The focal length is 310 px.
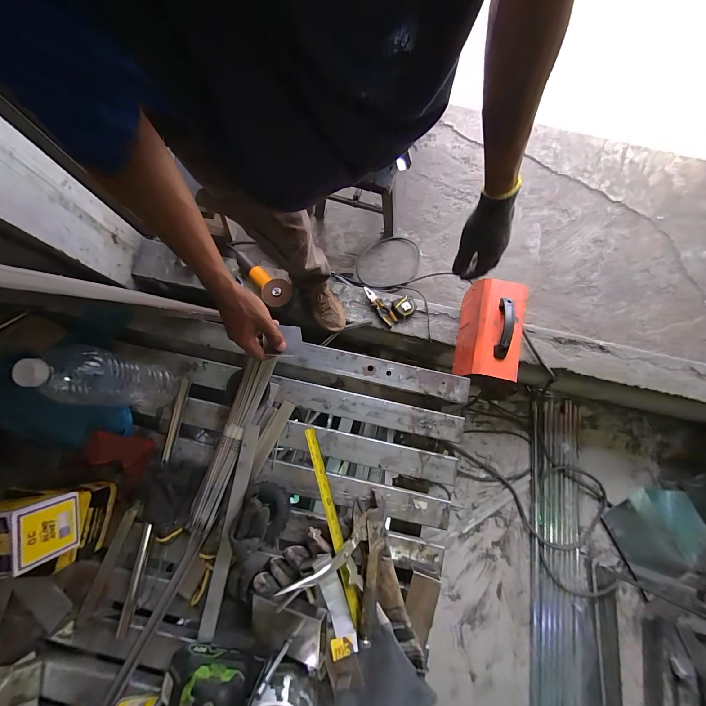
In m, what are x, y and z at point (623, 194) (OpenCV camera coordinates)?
(1.198, -0.699, 1.368)

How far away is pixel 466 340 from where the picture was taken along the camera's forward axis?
40.41 inches

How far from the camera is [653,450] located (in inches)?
55.34

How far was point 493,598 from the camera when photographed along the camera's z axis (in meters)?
1.296

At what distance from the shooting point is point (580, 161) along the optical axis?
142.6 cm

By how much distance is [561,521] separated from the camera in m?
1.361

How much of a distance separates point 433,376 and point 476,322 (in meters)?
0.446

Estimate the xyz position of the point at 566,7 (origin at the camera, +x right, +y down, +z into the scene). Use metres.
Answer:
(0.215, -0.348, 0.312)

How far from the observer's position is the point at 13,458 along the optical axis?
20.89 inches

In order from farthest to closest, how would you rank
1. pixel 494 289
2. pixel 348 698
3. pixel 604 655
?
1. pixel 604 655
2. pixel 494 289
3. pixel 348 698

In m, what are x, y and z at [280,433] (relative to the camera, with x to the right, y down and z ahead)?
(-0.135, 0.150, 0.577)

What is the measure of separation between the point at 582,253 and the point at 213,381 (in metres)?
1.527

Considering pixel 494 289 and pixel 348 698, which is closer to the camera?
pixel 348 698

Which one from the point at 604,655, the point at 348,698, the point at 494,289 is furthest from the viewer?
the point at 604,655

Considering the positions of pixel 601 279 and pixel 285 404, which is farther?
pixel 601 279

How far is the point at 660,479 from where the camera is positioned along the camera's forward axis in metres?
1.426

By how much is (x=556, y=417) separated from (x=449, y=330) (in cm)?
74.3

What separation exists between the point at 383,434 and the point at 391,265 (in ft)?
2.286

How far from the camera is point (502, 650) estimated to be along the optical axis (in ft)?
4.108

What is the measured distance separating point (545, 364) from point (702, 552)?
1.121 m

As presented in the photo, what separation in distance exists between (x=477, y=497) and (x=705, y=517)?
884mm

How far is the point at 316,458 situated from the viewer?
1.761ft
